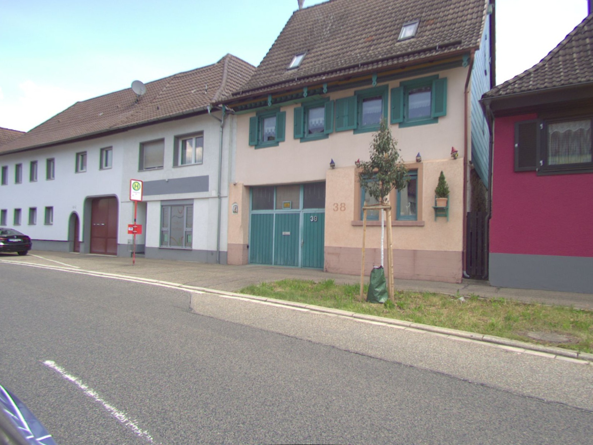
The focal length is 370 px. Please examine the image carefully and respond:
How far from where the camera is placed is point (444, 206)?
9.76 meters

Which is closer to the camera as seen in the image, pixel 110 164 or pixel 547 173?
pixel 547 173

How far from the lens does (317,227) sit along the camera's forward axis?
41.3 ft

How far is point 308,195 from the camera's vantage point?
502 inches

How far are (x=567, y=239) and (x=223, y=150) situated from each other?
11.4 meters

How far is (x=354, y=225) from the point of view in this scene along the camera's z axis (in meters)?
11.2

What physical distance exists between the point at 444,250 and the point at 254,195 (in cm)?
745

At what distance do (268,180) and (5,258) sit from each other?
534 inches

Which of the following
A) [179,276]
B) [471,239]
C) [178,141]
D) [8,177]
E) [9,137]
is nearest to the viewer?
[471,239]

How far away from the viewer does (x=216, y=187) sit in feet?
48.0

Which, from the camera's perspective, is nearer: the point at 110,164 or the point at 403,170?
the point at 403,170

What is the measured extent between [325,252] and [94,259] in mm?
10717

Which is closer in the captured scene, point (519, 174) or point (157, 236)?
point (519, 174)

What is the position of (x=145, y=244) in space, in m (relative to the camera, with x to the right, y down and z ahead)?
(-6.86, 0.96, 17.02)

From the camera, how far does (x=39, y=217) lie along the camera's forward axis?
22.5 meters

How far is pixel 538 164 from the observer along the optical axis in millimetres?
8551

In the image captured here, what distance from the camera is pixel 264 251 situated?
541 inches

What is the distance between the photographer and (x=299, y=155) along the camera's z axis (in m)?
12.7

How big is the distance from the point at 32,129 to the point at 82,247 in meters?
11.5

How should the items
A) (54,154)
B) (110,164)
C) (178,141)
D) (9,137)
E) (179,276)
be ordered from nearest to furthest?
1. (179,276)
2. (178,141)
3. (110,164)
4. (54,154)
5. (9,137)

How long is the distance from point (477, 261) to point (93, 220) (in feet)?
62.2

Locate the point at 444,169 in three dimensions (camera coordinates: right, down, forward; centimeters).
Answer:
(389, -135, 963)

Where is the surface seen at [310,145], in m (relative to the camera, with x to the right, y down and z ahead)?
(0.46, -2.50, 12.44)
